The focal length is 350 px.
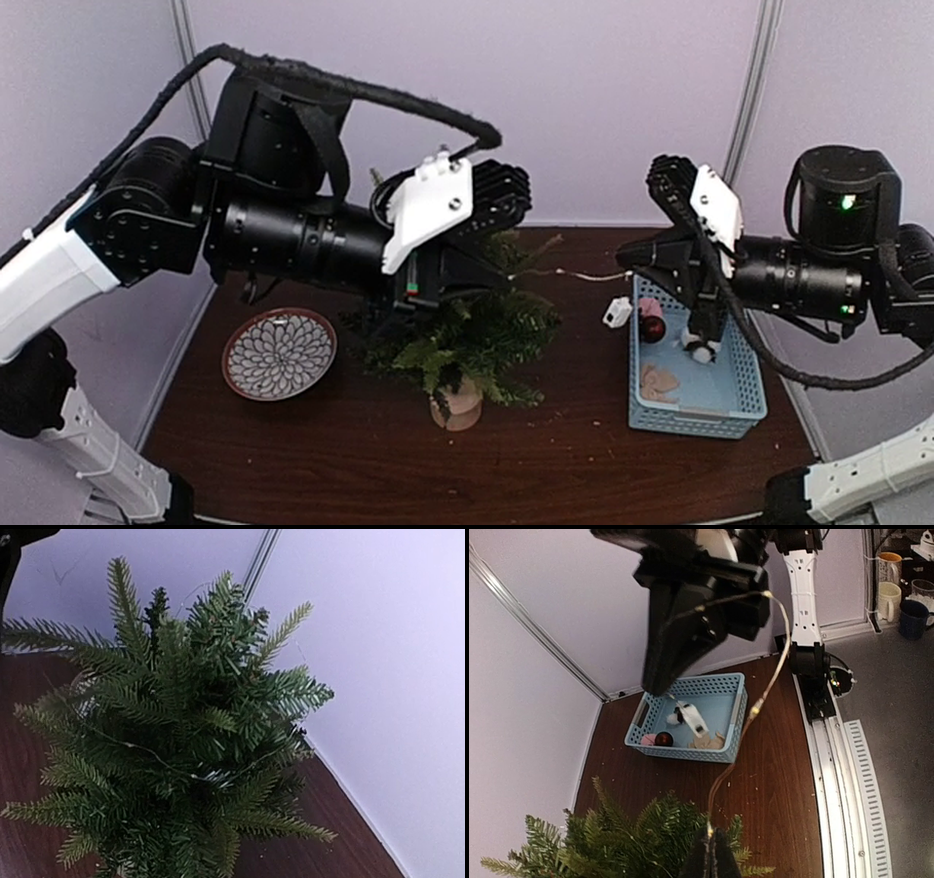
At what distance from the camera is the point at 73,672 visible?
0.697 m

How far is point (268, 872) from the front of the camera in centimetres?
52.3

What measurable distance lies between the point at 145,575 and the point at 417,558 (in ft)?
2.019

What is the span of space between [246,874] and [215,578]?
0.733 metres

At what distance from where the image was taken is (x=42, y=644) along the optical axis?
0.162 metres

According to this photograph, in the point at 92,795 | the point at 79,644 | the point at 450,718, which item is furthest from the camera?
the point at 450,718

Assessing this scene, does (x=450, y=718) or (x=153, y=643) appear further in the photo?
(x=450, y=718)

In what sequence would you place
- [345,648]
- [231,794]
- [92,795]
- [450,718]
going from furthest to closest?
[345,648], [450,718], [231,794], [92,795]

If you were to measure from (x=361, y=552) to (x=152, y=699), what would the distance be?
0.668 m

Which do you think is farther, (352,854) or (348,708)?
(348,708)

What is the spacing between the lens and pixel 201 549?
82.4 centimetres

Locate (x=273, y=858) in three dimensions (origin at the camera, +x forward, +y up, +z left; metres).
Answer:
(0.547, -0.261, -0.072)

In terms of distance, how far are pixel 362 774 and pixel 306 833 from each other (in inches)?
21.20

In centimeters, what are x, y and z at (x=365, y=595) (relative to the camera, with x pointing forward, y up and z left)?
(70.6, 23.9, -29.1)

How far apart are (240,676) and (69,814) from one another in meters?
0.160

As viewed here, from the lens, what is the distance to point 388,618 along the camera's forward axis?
2.192 ft

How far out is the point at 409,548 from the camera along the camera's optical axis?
0.604 m

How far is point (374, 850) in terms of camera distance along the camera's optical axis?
0.647 m

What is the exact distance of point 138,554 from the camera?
0.744m

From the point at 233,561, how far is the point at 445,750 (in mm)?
697

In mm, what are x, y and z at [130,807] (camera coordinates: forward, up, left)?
(290, -92, 90)

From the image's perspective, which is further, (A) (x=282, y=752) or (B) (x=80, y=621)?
(B) (x=80, y=621)

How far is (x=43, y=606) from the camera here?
70.0cm
